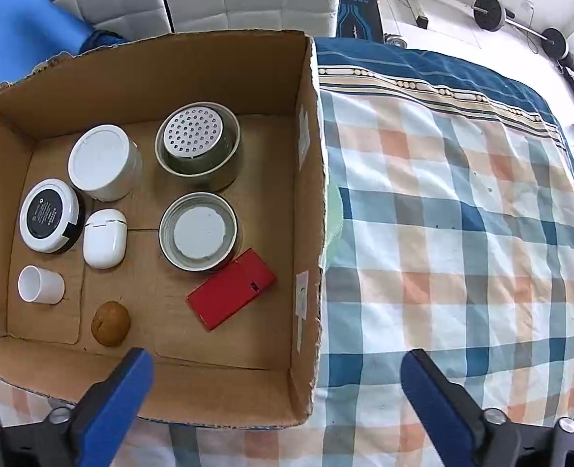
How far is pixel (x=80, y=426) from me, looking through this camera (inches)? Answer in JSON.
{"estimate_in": 2.1}
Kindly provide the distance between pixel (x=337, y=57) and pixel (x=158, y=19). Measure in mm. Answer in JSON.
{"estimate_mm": 617}
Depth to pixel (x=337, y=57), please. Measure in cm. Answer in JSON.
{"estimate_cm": 29.5}
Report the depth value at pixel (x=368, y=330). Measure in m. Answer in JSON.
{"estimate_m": 0.242}
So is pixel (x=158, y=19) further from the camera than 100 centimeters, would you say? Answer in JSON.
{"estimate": false}
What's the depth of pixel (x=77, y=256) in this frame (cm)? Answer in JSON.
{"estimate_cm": 24.3}
